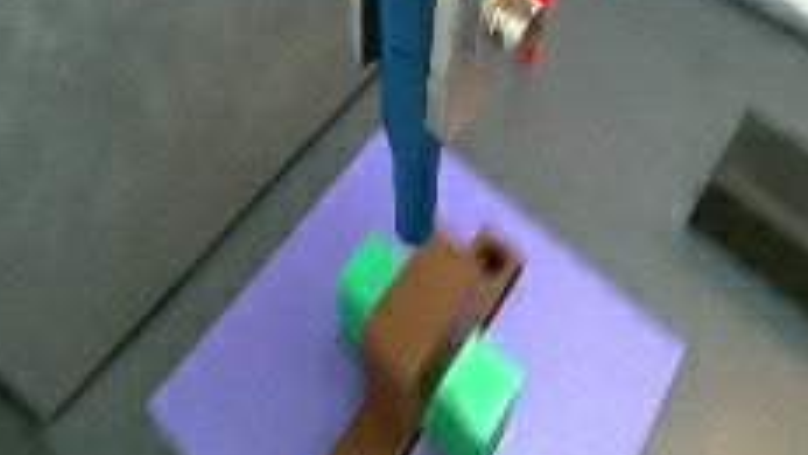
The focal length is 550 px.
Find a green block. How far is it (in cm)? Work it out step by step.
Location: (466, 414)
Edges: (437, 389), (506, 423)
Size in the image = √((506 − 437)² + (423 − 389)²) = 77 px
Real size ≈ 3.6 cm
Depth = focal length × real size / size in the image = 550 × 3.6 / 77 = 25.7 cm
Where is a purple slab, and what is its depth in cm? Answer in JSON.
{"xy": [267, 390], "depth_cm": 32.4}
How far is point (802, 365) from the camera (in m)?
0.38
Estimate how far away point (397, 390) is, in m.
0.26
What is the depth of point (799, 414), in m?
0.36
